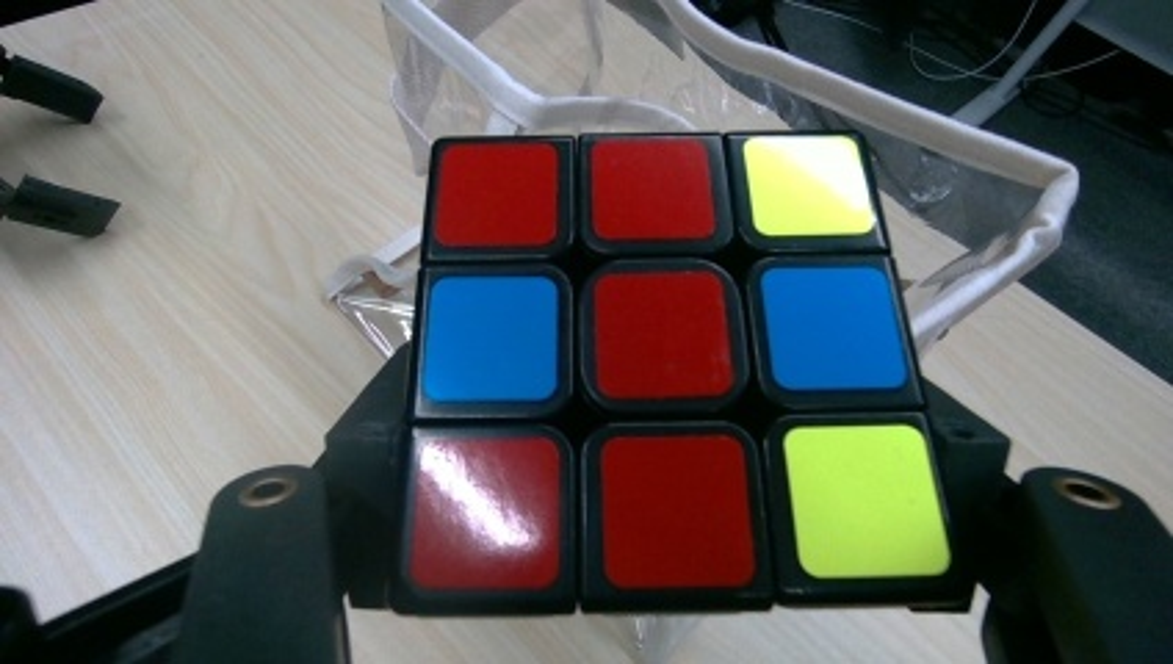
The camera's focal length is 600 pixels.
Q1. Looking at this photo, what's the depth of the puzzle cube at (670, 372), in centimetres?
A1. approximately 5.9 cm

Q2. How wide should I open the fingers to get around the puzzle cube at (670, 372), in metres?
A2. approximately 0.050 m

